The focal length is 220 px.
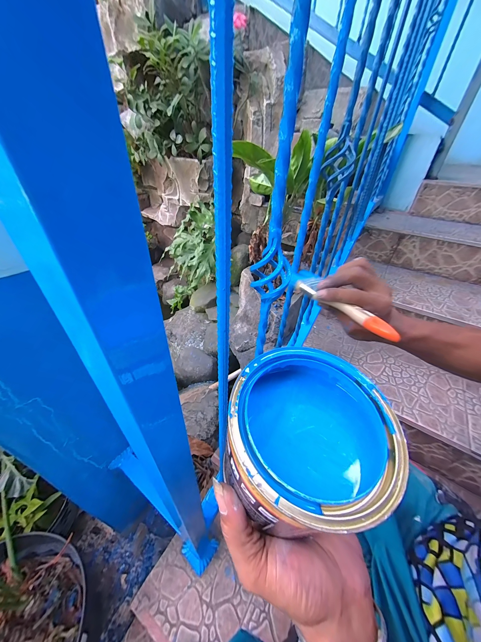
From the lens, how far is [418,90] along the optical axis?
89.9 cm

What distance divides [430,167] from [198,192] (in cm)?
119.4

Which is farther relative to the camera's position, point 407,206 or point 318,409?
point 407,206

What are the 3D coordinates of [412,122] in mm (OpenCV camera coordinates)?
(738, -854, 963)

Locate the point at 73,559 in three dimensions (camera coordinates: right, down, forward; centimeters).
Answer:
(-44.4, 63.2, 59.4)

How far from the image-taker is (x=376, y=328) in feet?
0.856

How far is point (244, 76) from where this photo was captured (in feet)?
3.653

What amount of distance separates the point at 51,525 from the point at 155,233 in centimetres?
222.7

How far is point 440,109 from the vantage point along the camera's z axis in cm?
92.9

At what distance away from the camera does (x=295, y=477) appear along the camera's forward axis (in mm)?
136

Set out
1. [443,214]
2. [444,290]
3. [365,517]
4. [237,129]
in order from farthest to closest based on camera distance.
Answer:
[237,129]
[443,214]
[444,290]
[365,517]

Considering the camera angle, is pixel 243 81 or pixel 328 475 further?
pixel 243 81

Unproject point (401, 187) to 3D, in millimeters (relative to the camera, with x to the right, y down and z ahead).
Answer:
(786, -649, 1091)

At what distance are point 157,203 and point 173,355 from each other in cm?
159.9

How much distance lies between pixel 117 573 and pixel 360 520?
101.5 centimetres

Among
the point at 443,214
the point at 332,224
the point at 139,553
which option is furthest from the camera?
the point at 443,214

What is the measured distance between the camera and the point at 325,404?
179 millimetres

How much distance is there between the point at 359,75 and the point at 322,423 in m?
0.440

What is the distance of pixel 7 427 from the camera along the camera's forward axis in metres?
0.342

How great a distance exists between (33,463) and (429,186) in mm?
1625

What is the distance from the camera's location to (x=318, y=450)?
0.151 m

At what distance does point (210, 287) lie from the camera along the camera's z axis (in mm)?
1462
